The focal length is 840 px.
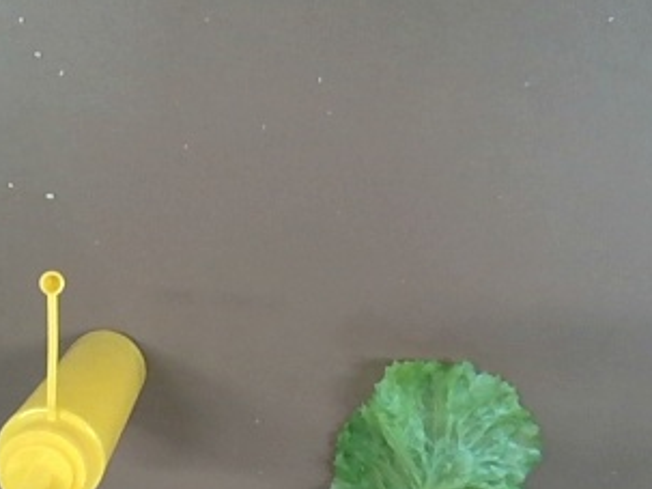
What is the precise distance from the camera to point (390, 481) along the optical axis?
0.482 m

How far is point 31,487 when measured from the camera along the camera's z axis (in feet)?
1.084

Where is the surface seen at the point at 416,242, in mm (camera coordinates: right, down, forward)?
(51, -1, 483)

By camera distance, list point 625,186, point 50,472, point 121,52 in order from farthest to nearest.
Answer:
point 625,186 → point 121,52 → point 50,472

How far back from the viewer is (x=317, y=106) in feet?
1.535

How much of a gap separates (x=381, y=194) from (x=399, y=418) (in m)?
0.127

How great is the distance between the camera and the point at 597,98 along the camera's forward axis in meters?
0.479

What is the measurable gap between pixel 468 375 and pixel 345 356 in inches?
2.81

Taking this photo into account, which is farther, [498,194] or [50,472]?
[498,194]

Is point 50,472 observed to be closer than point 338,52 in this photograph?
Yes

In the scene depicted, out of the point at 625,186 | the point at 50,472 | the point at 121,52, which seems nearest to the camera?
the point at 50,472

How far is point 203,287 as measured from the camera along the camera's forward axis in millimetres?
477

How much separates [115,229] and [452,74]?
0.678ft

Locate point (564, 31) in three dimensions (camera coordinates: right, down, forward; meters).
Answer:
(0.129, -0.115, 0.473)

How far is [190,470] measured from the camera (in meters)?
0.493

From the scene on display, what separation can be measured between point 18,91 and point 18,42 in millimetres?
26

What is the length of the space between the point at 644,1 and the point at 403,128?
145 mm

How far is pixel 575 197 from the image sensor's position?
0.487 meters

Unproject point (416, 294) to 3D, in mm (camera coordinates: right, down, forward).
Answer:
(52, 29, 488)

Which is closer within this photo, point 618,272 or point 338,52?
point 338,52

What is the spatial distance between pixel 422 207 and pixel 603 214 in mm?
103

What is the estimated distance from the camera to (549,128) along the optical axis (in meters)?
0.480

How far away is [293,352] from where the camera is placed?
0.487m
